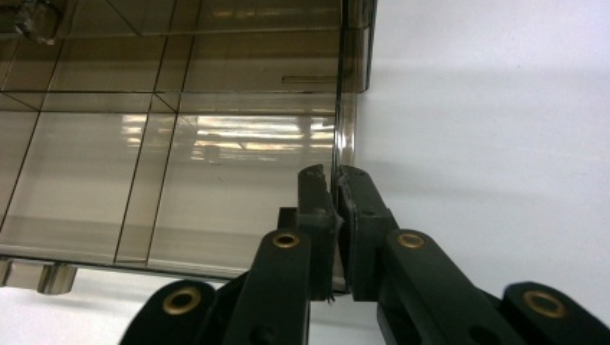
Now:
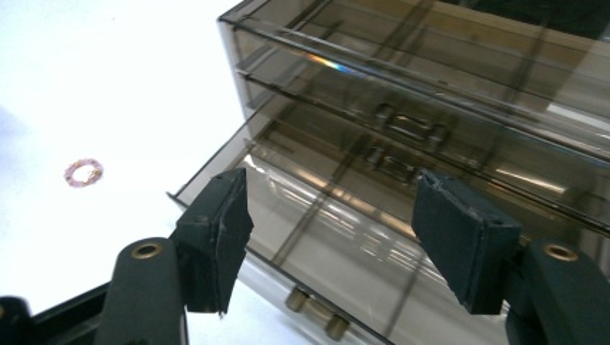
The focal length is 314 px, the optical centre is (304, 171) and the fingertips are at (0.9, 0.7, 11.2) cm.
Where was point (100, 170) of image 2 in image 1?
out of view
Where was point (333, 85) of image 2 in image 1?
out of view
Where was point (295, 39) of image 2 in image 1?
out of view
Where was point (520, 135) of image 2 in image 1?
out of view
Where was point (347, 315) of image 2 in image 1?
[58, 261]
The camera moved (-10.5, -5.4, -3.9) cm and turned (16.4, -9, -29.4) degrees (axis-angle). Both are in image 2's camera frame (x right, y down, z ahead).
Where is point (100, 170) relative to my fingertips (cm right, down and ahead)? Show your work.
Match in image 1: out of view, so can't triangulate
Estimated depth ≈ 24.5 cm
Right of the camera ≈ -16.1 cm
Down from the camera ≈ -0.1 cm
From the fingertips = (right, down, depth) - fingertips = (-16.1, -0.1, 24.5) - (0.9, 0.7, 11.2) = (-17.0, -0.8, 13.3) cm
Between the fingers? no
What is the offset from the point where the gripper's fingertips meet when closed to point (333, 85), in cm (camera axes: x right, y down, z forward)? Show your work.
Match in image 1: out of view, so can't triangulate
Estimated depth ≈ 15.9 cm
Right of the camera = (x - centre x) × depth / focal length = (333 - 304) × 15.9 / 314 = 1.5 cm
Down from the camera = (y - centre y) × depth / focal length = (85 - 171) × 15.9 / 314 = -4.4 cm
From the fingertips = (right, down, depth) - fingertips = (1.5, -4.4, 15.9) - (0.9, 0.7, 11.2) = (0.6, -5.1, 4.7) cm
Between the fingers? no
